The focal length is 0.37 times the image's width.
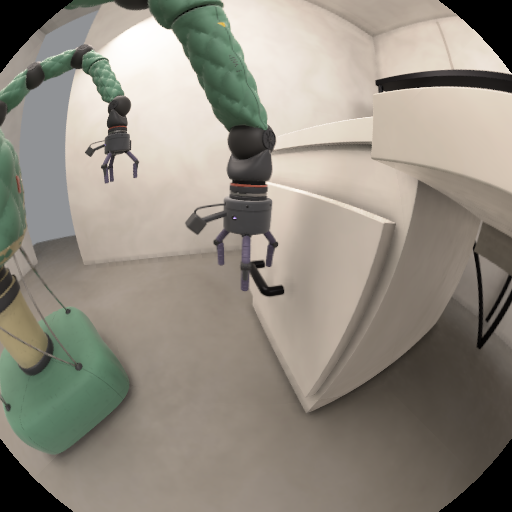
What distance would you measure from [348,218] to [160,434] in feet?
2.31

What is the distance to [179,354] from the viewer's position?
0.61 meters

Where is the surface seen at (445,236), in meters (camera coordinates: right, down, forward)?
(0.376, -0.039, 0.240)

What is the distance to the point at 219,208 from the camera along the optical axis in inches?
51.09

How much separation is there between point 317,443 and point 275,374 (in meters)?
0.29

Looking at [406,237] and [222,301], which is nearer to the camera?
[406,237]

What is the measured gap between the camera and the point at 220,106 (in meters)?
0.20

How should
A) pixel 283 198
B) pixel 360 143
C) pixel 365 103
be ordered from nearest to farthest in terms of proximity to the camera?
pixel 360 143, pixel 283 198, pixel 365 103

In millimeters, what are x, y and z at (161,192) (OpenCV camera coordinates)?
(-636, -427, 1117)

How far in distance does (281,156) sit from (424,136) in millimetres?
445

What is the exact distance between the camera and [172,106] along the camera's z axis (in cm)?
87.4

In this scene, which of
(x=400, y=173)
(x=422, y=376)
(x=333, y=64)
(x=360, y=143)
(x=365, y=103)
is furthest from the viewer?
(x=365, y=103)

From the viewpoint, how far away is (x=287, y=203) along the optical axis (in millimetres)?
409

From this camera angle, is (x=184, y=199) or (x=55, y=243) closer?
(x=184, y=199)

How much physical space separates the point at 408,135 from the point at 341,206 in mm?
173

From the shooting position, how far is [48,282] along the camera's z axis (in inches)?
32.05

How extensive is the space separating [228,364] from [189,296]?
45.5 cm

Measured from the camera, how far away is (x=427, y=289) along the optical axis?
0.31 m

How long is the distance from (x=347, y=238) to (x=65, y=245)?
2.64 meters

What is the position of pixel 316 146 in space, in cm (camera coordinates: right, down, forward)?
(12.0, -21.7, 32.0)

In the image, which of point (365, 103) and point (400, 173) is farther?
point (365, 103)

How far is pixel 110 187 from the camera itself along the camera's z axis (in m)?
0.97

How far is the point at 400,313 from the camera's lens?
28.3cm
